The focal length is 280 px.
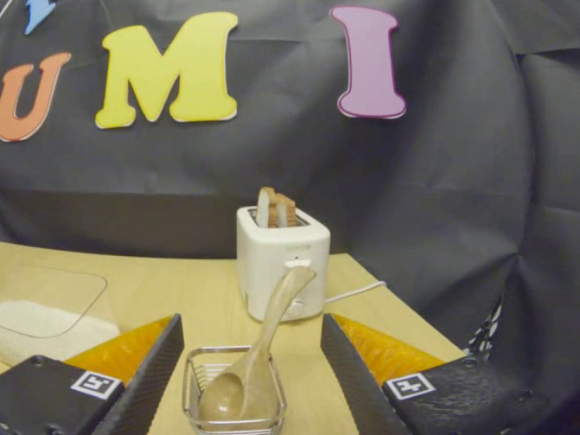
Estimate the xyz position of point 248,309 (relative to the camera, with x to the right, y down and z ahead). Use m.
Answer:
(-0.059, 0.157, 0.407)

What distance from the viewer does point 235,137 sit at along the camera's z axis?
1.782 ft

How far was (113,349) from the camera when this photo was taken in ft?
0.301

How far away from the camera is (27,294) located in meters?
0.333

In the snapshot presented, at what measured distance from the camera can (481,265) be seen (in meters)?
0.553

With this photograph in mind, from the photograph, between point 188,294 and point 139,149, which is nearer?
point 188,294

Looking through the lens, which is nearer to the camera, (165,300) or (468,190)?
(165,300)

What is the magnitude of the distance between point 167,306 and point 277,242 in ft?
0.749

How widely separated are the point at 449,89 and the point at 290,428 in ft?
2.465

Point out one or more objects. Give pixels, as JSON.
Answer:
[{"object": "white toaster", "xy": [283, 263]}, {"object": "wire chopstick holder", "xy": [236, 408]}]

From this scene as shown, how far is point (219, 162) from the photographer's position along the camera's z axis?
1.821 feet

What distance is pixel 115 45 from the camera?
18.93 inches

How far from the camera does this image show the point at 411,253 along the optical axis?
0.628 m

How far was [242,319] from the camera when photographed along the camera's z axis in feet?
1.305

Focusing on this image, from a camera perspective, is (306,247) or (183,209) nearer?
(306,247)

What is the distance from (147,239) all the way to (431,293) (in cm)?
68.4

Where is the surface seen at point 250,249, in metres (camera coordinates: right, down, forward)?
(-0.052, 0.048, 0.378)

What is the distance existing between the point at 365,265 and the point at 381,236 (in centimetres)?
8.7
